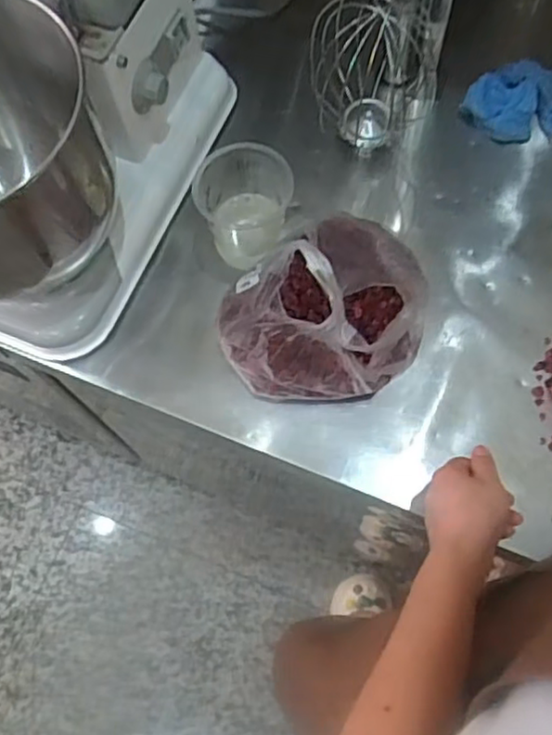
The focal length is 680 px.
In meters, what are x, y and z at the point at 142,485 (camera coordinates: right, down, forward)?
(-0.282, 0.250, 1.426)

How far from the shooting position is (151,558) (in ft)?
4.529

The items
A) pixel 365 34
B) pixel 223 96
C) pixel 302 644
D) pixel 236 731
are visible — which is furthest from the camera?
pixel 236 731

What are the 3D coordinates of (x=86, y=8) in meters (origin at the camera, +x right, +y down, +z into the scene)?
(-0.161, -0.305, 0.589)

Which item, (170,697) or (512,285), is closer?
(512,285)

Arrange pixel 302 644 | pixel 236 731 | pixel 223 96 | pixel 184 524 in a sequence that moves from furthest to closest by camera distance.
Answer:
1. pixel 184 524
2. pixel 236 731
3. pixel 223 96
4. pixel 302 644

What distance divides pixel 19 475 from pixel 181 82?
1.016 meters

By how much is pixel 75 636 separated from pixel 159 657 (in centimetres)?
17.2

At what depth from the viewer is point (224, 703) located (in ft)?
4.165

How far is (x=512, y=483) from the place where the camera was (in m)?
0.632

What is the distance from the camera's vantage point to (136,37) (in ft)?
2.065

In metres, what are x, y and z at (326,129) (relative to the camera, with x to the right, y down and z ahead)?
(0.055, -0.262, 0.760)

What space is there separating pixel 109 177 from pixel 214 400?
0.756 feet

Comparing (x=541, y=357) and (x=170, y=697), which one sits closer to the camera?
(x=541, y=357)

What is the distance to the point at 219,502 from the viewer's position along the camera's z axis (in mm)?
1401

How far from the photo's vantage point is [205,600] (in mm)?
1346

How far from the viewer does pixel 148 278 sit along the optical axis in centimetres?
72.6

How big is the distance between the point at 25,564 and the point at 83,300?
0.889m

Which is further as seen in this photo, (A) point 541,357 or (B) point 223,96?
(B) point 223,96

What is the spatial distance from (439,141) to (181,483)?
89.2 cm

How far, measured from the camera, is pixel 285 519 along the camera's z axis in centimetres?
138.4

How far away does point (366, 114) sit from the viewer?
730 millimetres

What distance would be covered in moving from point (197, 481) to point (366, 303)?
0.831 meters
